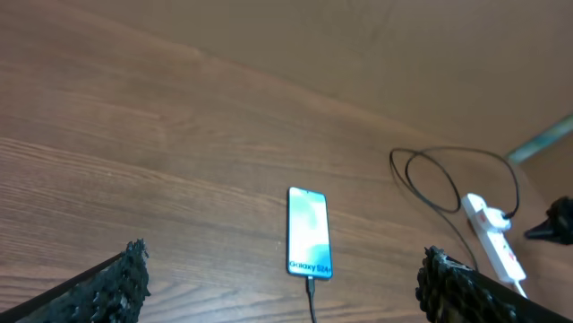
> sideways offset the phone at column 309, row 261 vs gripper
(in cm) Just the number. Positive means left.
-3.4
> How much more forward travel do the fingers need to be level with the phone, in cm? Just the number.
26.7
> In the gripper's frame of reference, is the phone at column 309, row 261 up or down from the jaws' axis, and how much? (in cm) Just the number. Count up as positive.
-26.5
